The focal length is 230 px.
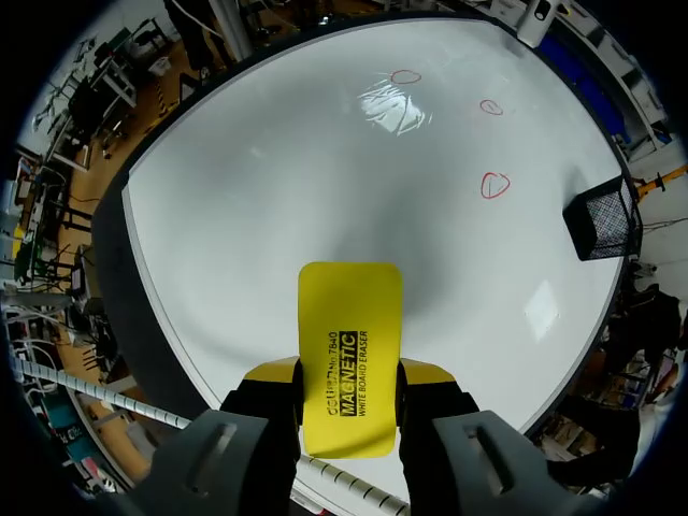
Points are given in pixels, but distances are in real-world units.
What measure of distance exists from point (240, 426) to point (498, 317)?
0.206 meters

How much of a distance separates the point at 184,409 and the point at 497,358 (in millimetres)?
330

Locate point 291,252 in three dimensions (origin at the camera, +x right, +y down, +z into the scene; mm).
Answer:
(-46, -9, 175)

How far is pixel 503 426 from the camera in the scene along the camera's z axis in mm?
43

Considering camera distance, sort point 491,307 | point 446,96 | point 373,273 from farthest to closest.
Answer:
point 446,96
point 491,307
point 373,273

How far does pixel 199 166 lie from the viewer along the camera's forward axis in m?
0.184

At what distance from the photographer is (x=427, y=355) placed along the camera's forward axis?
0.168 metres

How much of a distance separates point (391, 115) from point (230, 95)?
7.84 inches

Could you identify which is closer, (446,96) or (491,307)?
(491,307)

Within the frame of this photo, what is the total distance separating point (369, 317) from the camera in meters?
0.094

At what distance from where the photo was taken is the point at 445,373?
0.268ft

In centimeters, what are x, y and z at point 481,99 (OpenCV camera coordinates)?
(16.4, -20.4, 19.2)

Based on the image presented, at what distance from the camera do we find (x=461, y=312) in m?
0.170

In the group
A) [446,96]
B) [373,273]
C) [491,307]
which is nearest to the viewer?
[373,273]

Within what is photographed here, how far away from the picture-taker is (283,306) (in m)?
0.171

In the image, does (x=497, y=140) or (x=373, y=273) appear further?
(x=497, y=140)

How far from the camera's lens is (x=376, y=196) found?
179 millimetres

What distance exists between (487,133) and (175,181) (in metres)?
0.348

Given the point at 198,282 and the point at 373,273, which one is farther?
the point at 198,282

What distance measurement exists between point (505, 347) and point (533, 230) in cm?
12.2

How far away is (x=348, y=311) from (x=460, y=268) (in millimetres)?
123

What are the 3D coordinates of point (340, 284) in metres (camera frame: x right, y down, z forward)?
(-0.004, 0.009, 0.096)

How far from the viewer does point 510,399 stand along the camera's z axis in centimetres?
16.1
